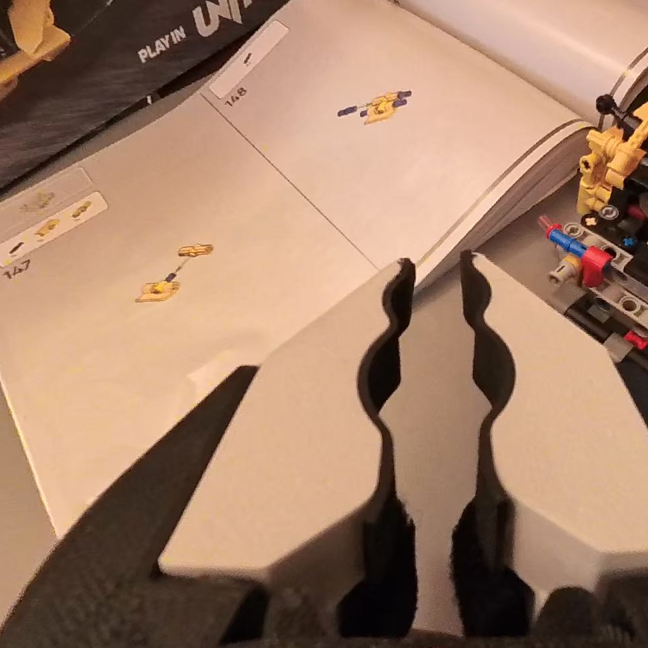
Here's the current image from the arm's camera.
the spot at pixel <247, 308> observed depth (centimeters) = 23.7
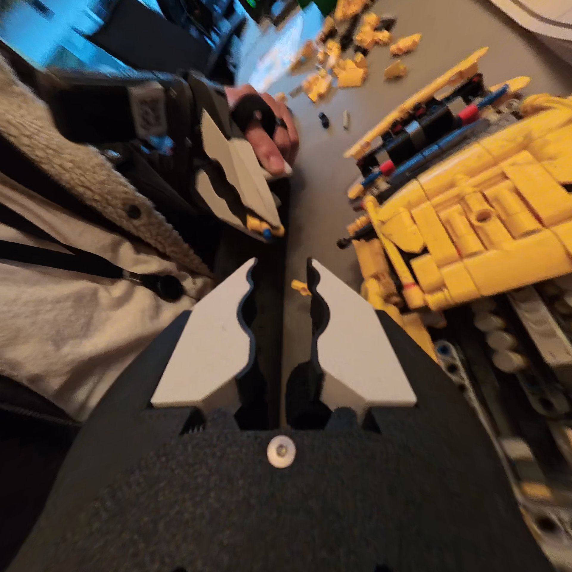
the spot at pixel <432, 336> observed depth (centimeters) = 11.2
